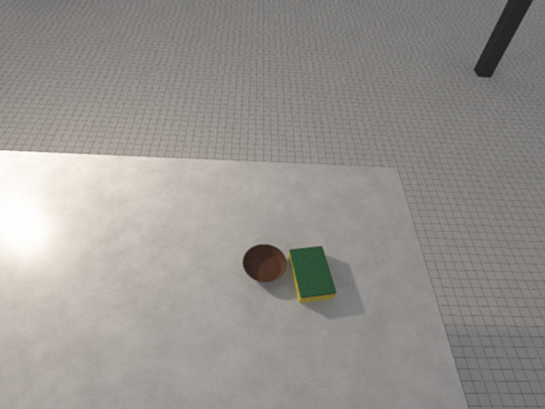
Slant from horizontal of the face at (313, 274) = 0°
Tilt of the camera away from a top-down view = 40°
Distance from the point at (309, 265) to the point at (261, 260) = 106 mm
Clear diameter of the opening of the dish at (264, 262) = 91 mm
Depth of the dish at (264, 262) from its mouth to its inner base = 19 mm
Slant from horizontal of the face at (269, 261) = 0°
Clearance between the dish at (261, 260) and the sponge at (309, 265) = 10 mm
